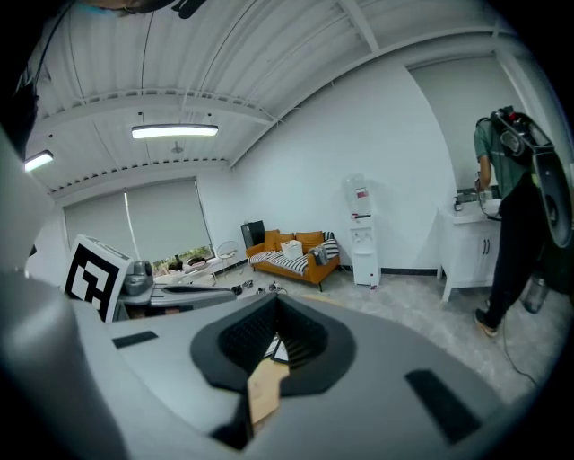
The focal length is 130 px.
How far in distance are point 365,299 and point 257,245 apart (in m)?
2.195

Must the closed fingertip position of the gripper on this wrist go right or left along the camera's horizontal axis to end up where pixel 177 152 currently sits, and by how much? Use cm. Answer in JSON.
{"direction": "left", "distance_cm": 164.1}

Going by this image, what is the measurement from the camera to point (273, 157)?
2.347 m

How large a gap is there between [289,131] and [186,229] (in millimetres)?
3008

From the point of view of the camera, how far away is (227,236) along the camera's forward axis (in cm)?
328.0

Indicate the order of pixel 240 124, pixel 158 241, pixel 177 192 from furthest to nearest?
pixel 177 192 → pixel 158 241 → pixel 240 124

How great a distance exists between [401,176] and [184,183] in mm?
4075

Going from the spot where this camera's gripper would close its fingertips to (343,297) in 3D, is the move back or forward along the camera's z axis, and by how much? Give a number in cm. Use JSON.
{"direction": "forward", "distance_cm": 125.7}

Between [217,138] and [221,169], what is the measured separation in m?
1.076

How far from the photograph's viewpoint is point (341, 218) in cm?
179.1

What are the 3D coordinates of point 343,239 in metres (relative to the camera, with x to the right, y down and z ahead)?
(0.915, 0.118, 1.841)

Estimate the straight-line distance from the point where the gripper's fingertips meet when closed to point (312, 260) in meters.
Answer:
1.508

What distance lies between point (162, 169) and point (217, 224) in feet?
5.940

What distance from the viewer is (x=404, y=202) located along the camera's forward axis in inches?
46.49

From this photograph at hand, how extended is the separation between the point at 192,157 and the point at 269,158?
6.058 feet

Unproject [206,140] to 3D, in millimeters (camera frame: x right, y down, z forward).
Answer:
(-1437, -1777, 2191)

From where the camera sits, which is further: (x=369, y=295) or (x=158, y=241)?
(x=158, y=241)

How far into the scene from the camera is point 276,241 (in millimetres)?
2654

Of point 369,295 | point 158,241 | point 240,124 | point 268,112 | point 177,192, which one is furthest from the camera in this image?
point 177,192

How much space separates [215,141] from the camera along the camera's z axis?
7.620 ft

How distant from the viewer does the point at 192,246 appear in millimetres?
2945

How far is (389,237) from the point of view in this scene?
1.383 m

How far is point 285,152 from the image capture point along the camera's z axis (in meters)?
2.131

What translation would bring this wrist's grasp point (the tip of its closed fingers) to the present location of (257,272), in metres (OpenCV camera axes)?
(-0.455, 0.808, 2.632)

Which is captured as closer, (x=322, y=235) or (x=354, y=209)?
(x=354, y=209)

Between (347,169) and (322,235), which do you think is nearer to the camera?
(347,169)

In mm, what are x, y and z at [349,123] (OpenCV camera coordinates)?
(862, -1341, 1327)
